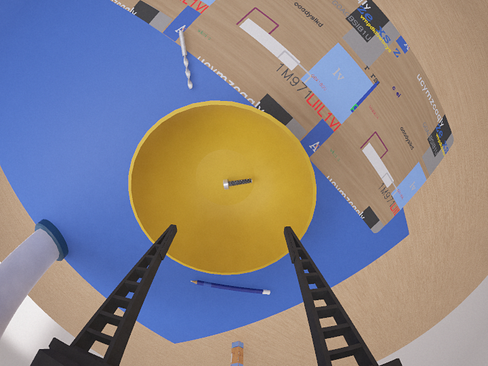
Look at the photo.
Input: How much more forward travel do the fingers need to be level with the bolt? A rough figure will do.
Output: The bolt lies ahead of the gripper tips, along the gripper axis, by 0.09 metres.
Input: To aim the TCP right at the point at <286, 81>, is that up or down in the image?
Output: To point right at the point at <286, 81>, the image-frame shift for the gripper is up.
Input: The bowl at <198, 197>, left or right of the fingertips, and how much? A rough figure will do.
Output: The side-to-side move that centers the gripper on the bowl is 0.04 metres to the left.
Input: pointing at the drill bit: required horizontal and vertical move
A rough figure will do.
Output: Aligning the claw with the drill bit in the gripper's frame takes 0.05 metres to the left and 0.13 metres up.
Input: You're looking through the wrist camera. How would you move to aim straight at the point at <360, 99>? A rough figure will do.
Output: Before approaching the point at <360, 99>, the arm must first move 0.14 metres to the right and 0.10 metres up.
